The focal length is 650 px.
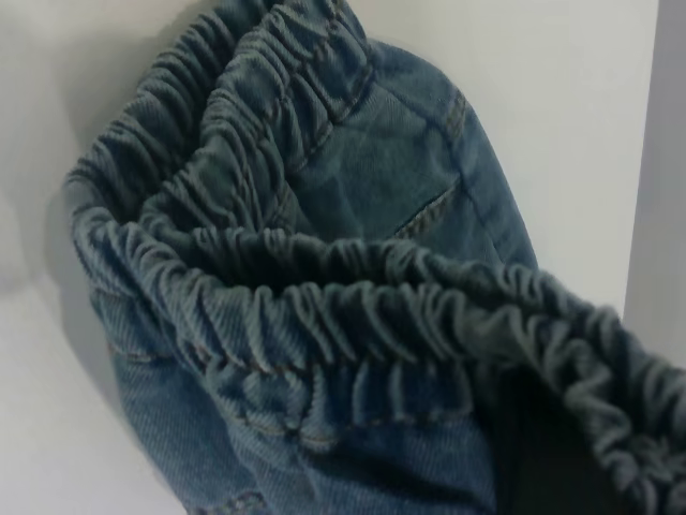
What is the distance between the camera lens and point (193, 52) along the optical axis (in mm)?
186

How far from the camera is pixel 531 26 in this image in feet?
0.984

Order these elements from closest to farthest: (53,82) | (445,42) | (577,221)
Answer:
(53,82) < (445,42) < (577,221)

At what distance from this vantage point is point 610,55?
14.10 inches

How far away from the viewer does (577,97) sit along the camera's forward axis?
1.142 feet

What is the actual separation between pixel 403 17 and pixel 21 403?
18.2 cm

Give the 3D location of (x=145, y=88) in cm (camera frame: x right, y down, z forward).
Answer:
(-5.5, -4.8, 17.8)

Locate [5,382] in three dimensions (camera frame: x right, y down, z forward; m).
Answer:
(-0.097, 0.033, 0.186)

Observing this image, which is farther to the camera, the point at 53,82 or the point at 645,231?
the point at 645,231

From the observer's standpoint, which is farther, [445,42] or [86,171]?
[445,42]

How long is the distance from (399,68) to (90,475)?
7.02 inches

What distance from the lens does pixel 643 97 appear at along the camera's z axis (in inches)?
15.83

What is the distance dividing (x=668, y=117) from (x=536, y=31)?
0.189 meters

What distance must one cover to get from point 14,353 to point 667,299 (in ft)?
1.724

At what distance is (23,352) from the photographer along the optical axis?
0.187 m

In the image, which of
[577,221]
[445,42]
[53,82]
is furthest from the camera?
[577,221]

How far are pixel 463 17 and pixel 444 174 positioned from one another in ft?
0.206

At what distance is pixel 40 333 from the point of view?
18.8 cm

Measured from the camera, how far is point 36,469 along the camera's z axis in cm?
20.1

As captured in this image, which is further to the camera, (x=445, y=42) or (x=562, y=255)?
(x=562, y=255)

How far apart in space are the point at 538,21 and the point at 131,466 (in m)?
0.253

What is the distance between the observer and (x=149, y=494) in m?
0.232

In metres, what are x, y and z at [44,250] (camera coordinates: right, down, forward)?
(-0.084, -0.004, 0.182)
